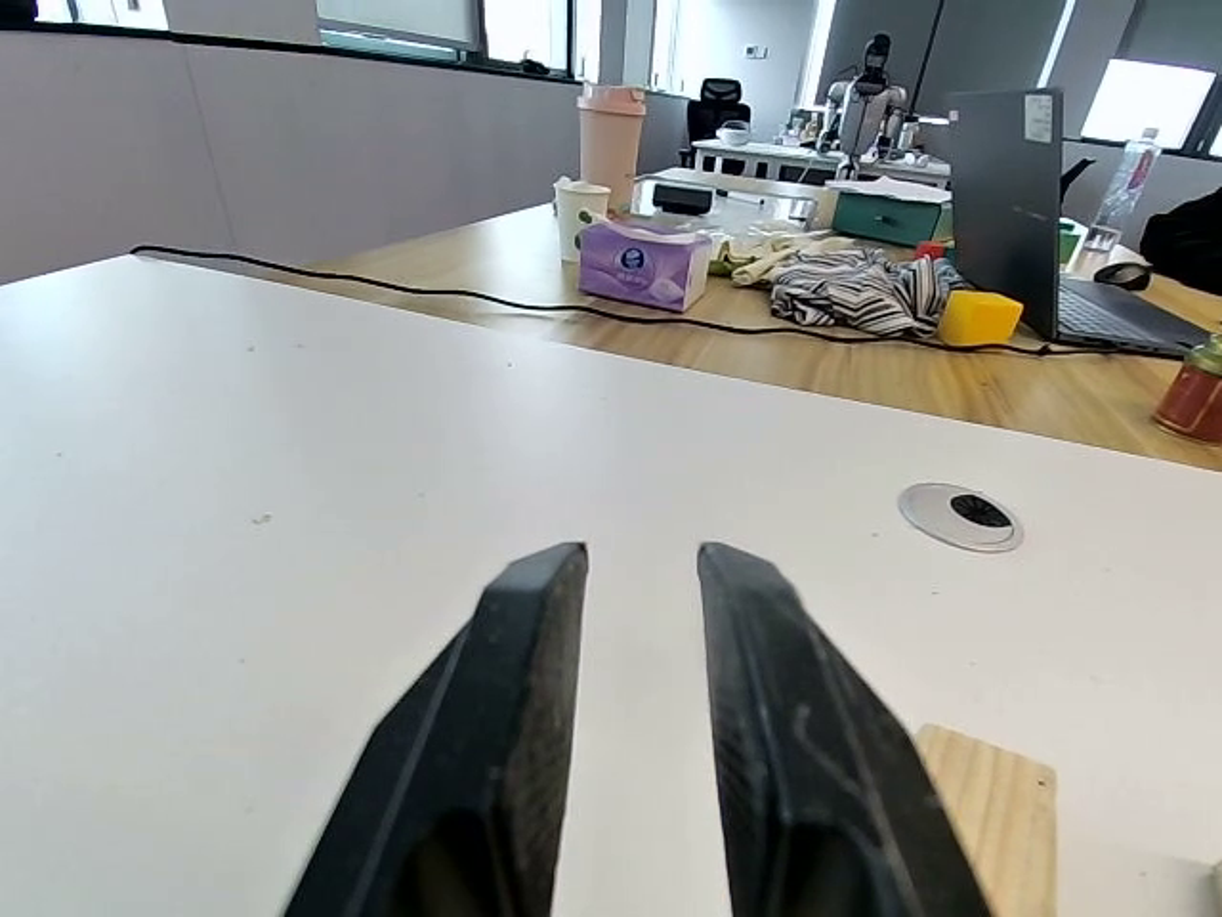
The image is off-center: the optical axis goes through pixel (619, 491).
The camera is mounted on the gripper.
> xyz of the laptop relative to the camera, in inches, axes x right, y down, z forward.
(20.6, -8.3, 25.7)
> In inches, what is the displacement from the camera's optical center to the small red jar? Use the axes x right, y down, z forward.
(16.1, -2.6, 16.5)
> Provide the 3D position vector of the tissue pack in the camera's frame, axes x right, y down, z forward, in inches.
(0.6, -9.5, 23.2)
